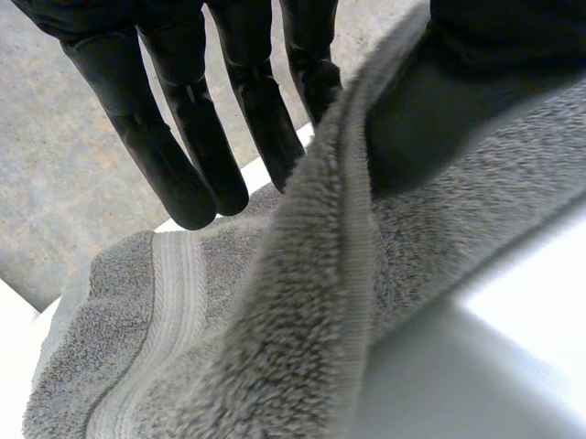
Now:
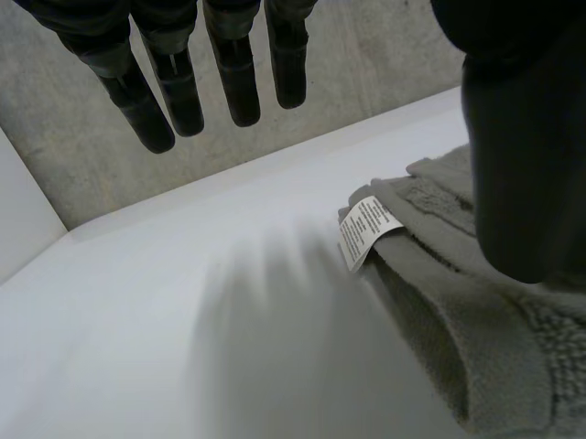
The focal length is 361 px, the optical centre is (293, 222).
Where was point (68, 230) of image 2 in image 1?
[39, 311]
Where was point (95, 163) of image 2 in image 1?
[52, 239]
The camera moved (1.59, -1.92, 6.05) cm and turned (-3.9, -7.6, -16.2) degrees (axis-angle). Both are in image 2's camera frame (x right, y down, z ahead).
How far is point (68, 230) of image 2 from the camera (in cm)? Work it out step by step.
Match in image 1: (39, 311)
Lens distortion: small
Corrected for the turn = (39, 311) rotated by (3.9, 7.6, 16.2) degrees = (96, 218)
Parallax in x = 96 - 68 = 28 px
Pixels from centre = 96 - 293 = -197 px
Depth = (focal length × move right - pixels from centre × move ahead) / parallax = (361 × 1.59 - (-197) × 6.05) / 28 = (573.99 - (-1191.85)) / 28 = 1765.84 / 28 = 63.1 cm
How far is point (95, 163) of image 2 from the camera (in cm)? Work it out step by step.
Match in image 1: (52, 239)
Lens distortion: small
Corrected for the turn = (52, 239) rotated by (3.9, 7.6, 16.2) degrees = (122, 158)
Parallax in x = 122 - 95 = 27 px
Pixels from centre = 122 - 293 = -171 px
Depth = (focal length × move right - pixels from centre × move ahead) / parallax = (361 × 1.59 - (-171) × 6.05) / 27 = (573.99 - (-1034.55)) / 27 = 1608.54 / 27 = 59.6 cm
